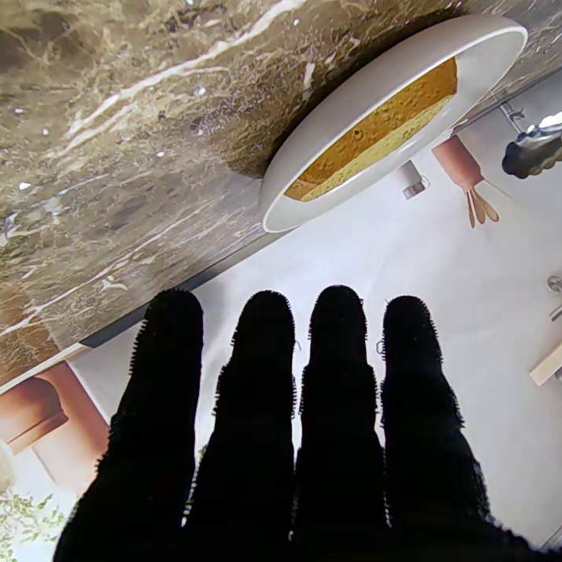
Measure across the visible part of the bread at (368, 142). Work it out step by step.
Physical span ≈ 15.3 cm
Endpoints: (297, 198), (456, 74)
Apparent span = √((456 − 297)² + (198 − 74)²) = 202 px
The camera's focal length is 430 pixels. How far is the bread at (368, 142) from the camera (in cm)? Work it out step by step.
Depth = focal length × physical span / apparent span = 430 × 15.3 / 202 = 32.6 cm
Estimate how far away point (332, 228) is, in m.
0.728
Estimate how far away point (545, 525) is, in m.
0.660
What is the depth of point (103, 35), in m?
0.139
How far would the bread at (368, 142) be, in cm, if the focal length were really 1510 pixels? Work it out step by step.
Depth = focal length × physical span / apparent span = 1510 × 15.3 / 202 = 114.4 cm
